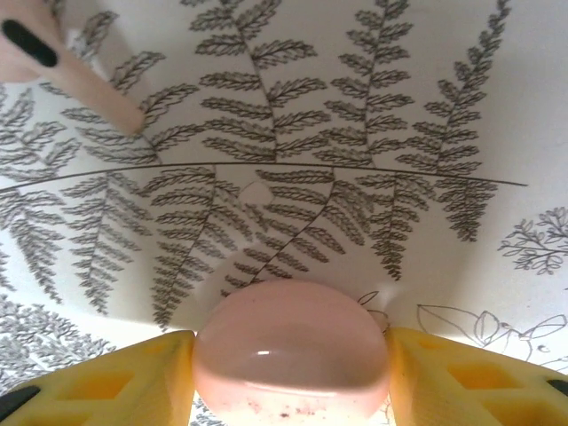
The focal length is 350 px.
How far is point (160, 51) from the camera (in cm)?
6.3
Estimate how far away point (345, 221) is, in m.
0.079
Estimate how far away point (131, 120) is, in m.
0.067
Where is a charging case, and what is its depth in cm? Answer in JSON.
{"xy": [291, 355], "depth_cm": 7.7}
